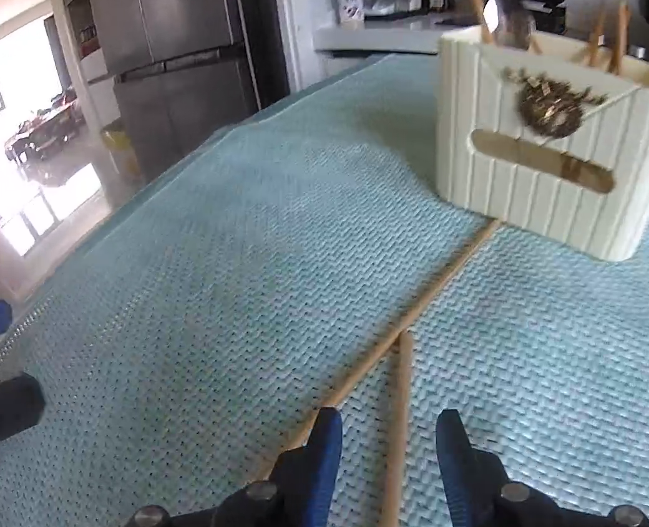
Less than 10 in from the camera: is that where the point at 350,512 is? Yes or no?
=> yes
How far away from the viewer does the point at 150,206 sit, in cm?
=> 36.2 cm, roughly.
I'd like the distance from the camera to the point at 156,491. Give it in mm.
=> The camera is 149 mm from the point at 156,491.
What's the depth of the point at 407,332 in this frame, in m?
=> 0.193 m from the camera.
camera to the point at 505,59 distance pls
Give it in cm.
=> 17.7 cm from the camera.
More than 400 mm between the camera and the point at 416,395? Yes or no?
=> no
